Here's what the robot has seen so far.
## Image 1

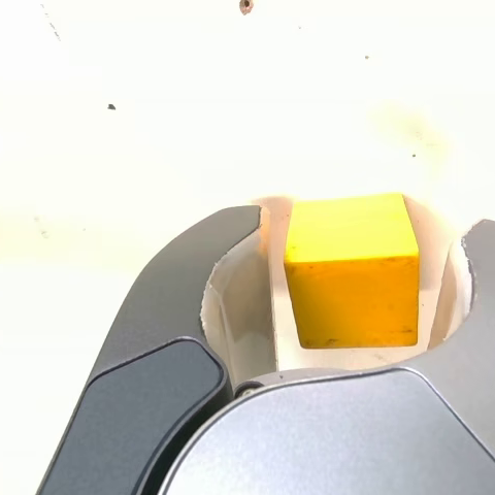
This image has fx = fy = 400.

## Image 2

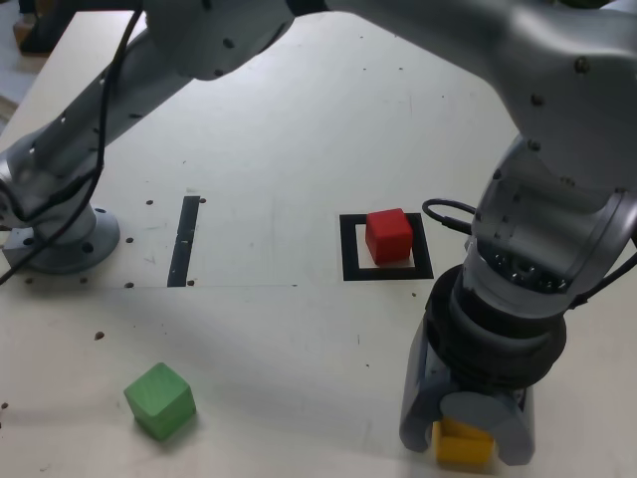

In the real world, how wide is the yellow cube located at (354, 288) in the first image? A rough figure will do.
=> approximately 0.04 m
